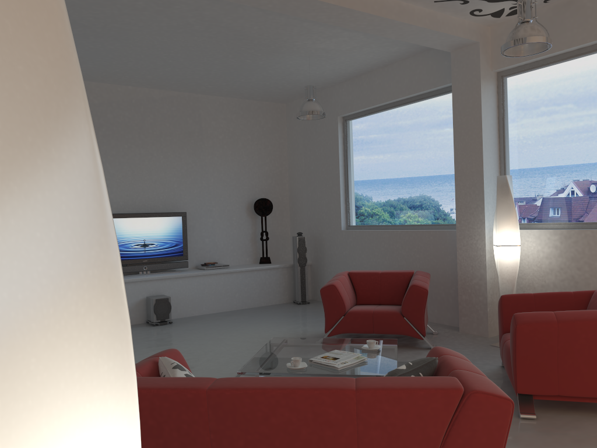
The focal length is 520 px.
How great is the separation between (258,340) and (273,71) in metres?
3.75

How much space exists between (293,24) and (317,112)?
1215mm

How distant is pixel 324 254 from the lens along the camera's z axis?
8608 millimetres

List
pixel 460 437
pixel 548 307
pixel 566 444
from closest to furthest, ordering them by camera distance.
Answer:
1. pixel 460 437
2. pixel 566 444
3. pixel 548 307

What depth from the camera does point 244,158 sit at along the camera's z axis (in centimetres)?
894

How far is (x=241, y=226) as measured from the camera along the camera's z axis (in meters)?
8.89

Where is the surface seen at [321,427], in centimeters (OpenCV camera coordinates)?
(9, 80, 204)

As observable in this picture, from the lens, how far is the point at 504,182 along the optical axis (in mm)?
5342

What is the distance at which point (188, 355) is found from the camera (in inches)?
215

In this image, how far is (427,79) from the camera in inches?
262

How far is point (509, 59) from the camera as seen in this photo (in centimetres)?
568

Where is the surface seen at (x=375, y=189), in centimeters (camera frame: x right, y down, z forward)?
(115, -52, 772)

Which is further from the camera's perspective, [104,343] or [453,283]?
[453,283]

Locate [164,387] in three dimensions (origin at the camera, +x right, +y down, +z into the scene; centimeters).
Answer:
(-54, 66, 210)

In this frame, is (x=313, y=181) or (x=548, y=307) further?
(x=313, y=181)

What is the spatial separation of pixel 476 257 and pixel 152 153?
5.02 m

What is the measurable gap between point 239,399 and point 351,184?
6356mm

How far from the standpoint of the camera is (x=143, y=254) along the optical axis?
7.69 m

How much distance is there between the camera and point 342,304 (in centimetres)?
559

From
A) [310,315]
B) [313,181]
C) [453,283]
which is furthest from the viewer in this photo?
[313,181]

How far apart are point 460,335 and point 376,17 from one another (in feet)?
11.8

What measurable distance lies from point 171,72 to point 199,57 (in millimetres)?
798

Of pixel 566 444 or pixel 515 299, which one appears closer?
pixel 566 444
